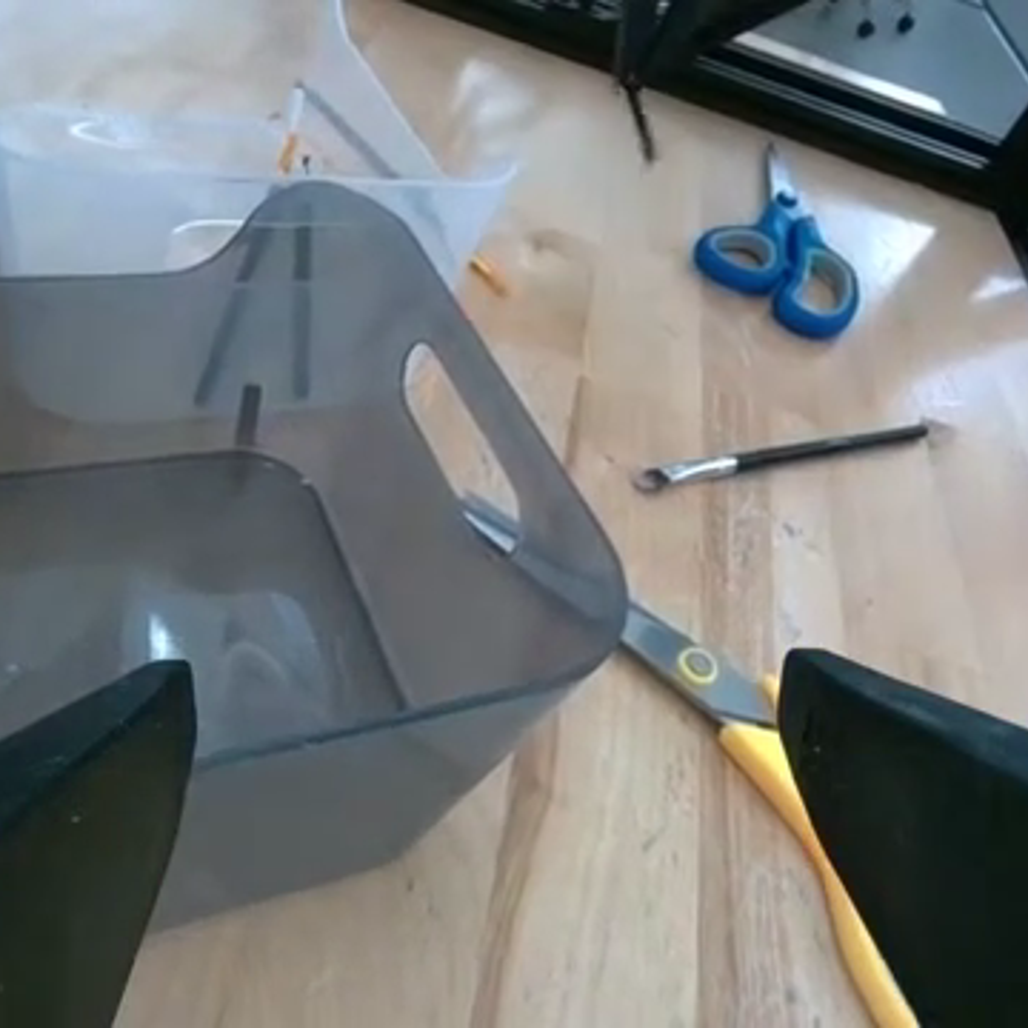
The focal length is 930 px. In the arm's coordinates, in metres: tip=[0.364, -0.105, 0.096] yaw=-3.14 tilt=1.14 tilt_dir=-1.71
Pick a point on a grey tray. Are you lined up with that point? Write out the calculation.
Grey tray: pixel (49, 572)
Going straight down, the gripper lands at: (297, 982)
Error right in the picture: about -0.070 m
Error up in the picture: about 0.091 m
Picture right, in the arm's axes = (cos(yaw), sin(yaw)) = (cos(-3.14), sin(-3.14)) = (-1.000, -0.002)
Picture up, in the arm's axes = (-sin(yaw), cos(yaw)) = (0.002, -1.000)
Move = error right * picture right + error up * picture up = -0.070 * (-1.000, -0.002) + 0.091 * (0.002, -1.000) = (0.070, -0.091) m
Goal = tip + move = (0.364, -0.105) + (0.070, -0.091) = (0.434, -0.196) m
Distance to move = sqrt(0.070^2 + (-0.091)^2) = 0.115 m
Lined up (within 0.02 m)? 0.115 >= 0.02, so no
